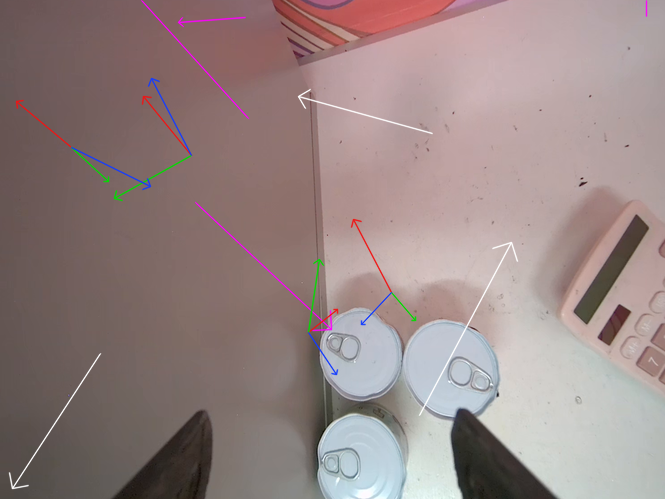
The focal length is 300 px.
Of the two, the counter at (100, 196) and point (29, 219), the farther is the counter at (100, 196).
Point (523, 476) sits 6.6 centimetres from the camera.
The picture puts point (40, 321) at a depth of 8.2 centimetres.
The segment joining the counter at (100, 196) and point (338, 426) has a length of 24.0 centimetres.
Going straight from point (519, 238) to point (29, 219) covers 36.8 centimetres.
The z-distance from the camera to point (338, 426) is 25.9 centimetres.
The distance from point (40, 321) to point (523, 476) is 12.8 centimetres.
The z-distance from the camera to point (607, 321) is 25.8 centimetres.
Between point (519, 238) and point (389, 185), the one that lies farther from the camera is point (389, 185).
